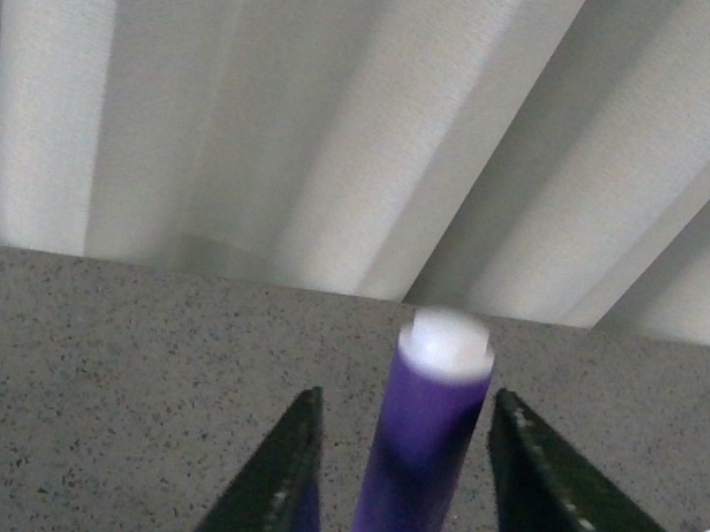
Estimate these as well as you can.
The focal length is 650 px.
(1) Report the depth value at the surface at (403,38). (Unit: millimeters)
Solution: 298 millimeters
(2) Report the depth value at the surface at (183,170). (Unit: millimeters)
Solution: 324 millimeters
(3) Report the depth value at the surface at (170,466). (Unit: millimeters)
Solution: 254 millimeters
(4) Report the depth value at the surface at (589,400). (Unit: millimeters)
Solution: 402 millimeters
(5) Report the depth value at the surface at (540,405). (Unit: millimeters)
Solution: 378 millimeters
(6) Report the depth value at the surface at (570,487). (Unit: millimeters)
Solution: 75 millimeters
